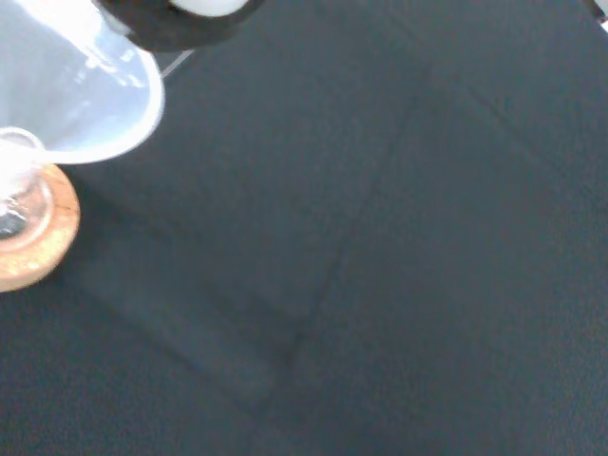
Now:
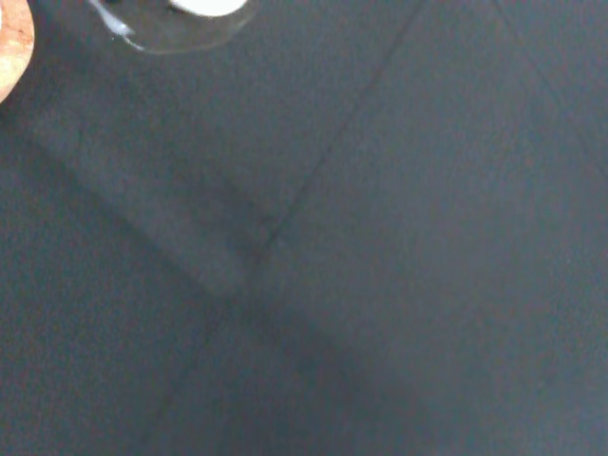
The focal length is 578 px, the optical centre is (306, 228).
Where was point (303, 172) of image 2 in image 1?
[318, 278]
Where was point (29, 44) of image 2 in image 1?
[75, 216]
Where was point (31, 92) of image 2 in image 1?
[80, 252]
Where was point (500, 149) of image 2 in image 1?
[504, 226]
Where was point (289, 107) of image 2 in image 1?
[298, 224]
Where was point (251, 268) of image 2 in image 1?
[281, 372]
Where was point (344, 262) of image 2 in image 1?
[368, 354]
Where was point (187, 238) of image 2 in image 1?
[221, 354]
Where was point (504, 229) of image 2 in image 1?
[523, 300]
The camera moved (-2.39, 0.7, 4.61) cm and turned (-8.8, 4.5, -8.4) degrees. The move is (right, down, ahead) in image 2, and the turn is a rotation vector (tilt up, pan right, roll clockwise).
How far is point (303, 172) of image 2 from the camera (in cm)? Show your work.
Match in image 1: (318, 278)
Lens distortion: small
Corrected for the turn = (318, 278) rotated by (8.8, -4.5, 8.4) degrees = (272, 187)
Parallax in x = 272 − 303 = -31 px
Pixels from centre = 272 − 306 = -34 px
Depth = (focal length × move right − pixels from centre × move ahead) / parallax = (578 × (-2.39) − (-34) × 4.61) / (-31) = (-1381.42 − (-156.74)) / (-31) = -1224.68 / (-31) = 39.5 cm
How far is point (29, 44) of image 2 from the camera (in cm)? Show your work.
Match in image 1: (75, 216)
Lens distortion: small
Corrected for the turn = (75, 216) rotated by (8.8, -4.5, 8.4) degrees = (27, 85)
Parallax in y = 85 − 44 = 41 px
Pixels from centre = 85 − 228 = -143 px
Depth = (focal length × move down − pixels from centre × move ahead) / parallax = (578 × 0.7 − (-143) × 4.61) / 41 = (404.6 − (-659.23)) / 41 = 1063.83 / 41 = 25.9 cm
